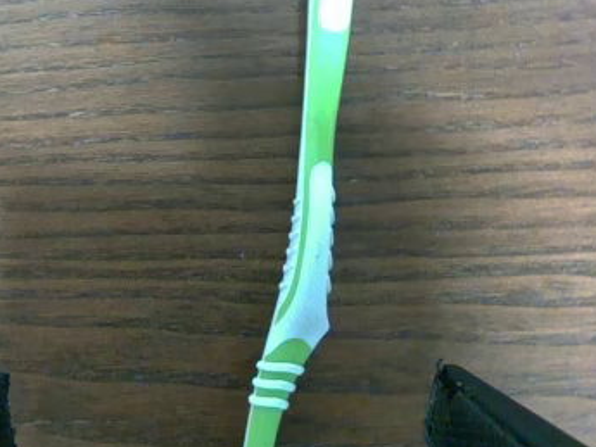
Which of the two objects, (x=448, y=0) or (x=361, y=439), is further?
(x=448, y=0)

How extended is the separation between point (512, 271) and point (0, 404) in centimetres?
10.8

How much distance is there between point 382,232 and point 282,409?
45 millimetres

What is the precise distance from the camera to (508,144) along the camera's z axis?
0.457 feet

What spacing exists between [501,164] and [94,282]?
9.8cm

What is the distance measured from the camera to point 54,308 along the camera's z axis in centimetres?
12.0

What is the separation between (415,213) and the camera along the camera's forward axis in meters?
0.134

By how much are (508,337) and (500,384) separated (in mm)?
10

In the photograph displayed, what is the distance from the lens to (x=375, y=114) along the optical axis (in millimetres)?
137

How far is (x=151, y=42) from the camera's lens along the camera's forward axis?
0.439 feet

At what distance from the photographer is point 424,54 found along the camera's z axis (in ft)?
0.463

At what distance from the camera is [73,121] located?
12.8 cm

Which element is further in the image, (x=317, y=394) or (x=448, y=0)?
(x=448, y=0)

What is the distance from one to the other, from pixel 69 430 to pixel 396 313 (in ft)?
0.248

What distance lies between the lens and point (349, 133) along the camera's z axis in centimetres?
13.6

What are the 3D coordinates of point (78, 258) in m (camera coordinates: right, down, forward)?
(-0.050, 0.008, 0.123)

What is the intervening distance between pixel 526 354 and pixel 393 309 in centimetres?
3.0

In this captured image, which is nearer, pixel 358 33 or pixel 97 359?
pixel 97 359

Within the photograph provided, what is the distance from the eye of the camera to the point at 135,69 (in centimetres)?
13.2

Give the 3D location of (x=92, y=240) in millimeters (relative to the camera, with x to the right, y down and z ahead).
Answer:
(-47, 4, 124)

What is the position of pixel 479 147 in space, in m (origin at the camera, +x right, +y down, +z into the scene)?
(0.041, -0.018, 0.138)
